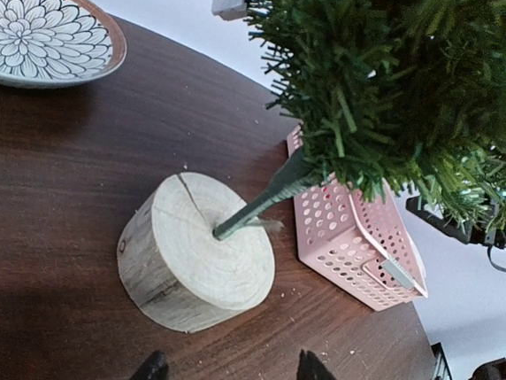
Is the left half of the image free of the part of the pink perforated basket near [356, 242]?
Yes
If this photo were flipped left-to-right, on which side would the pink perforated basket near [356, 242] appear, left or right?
Left
